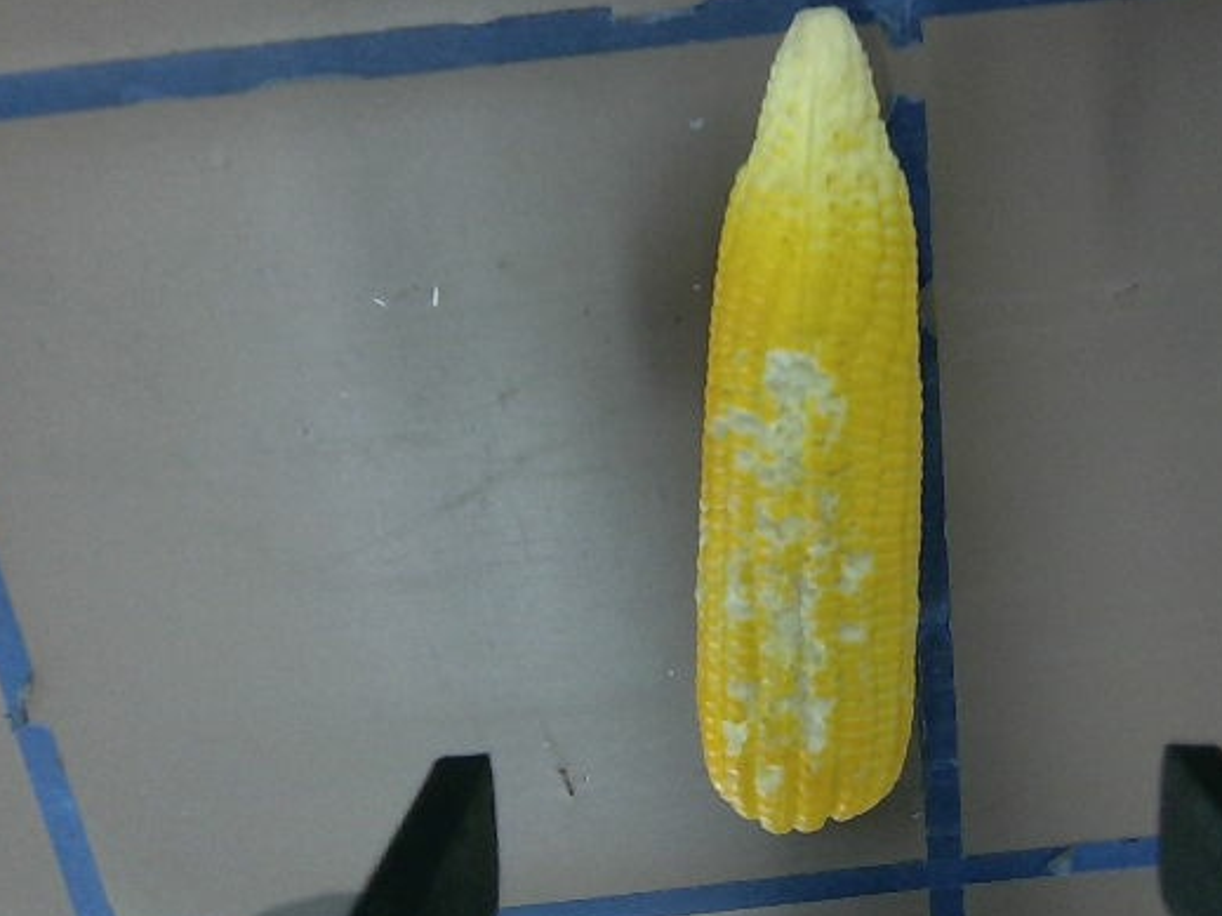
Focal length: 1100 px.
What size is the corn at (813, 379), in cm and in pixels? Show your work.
Actual size ≈ 18.5 cm
Endpoints: (799, 830), (826, 9)
Apparent size = √((826 - 799)² + (830 - 9)²) = 821 px
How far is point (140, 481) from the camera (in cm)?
28.1
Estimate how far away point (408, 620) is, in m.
0.296
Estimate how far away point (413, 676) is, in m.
0.302
